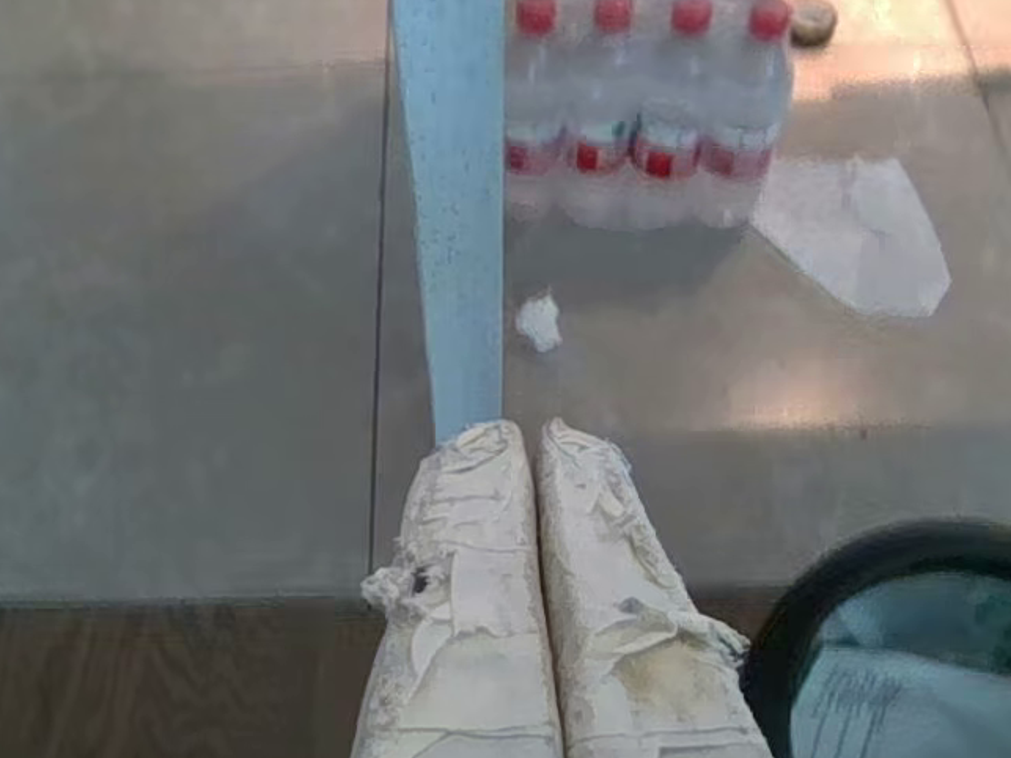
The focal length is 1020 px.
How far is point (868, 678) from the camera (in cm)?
50.2
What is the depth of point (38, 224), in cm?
100.1
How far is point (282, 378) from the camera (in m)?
0.900
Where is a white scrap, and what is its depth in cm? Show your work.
Position in the image: (845, 217)
Endpoints: (764, 236), (937, 238)
Span in pixels = sqrt((937 - 764)^2 + (238 - 236)^2) = 173 px
Actual span: about 16.5 cm
Distance = focal length * actual span / span in pixels = 1020 * 16.5 / 173 = 97.3 cm
